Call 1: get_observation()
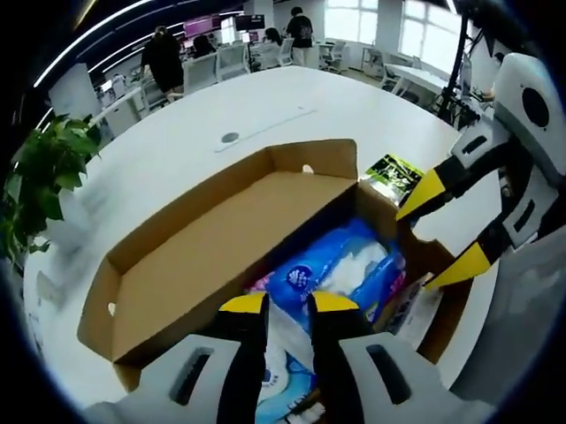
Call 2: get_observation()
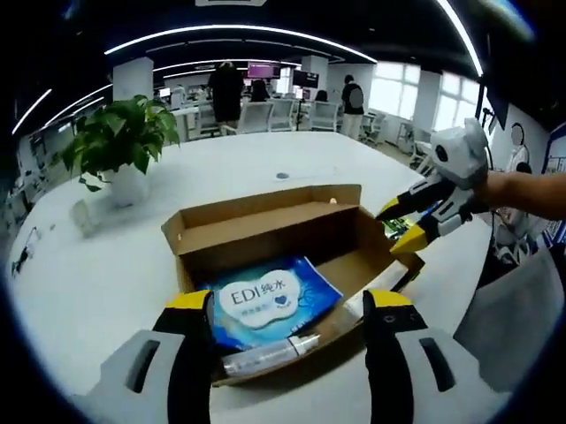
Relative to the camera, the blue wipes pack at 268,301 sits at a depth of 21.6 cm.
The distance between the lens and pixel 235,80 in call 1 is 70.0 cm.
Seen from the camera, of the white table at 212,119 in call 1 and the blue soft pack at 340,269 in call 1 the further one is the white table.
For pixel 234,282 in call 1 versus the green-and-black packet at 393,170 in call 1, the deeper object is the green-and-black packet at 393,170 in call 1.
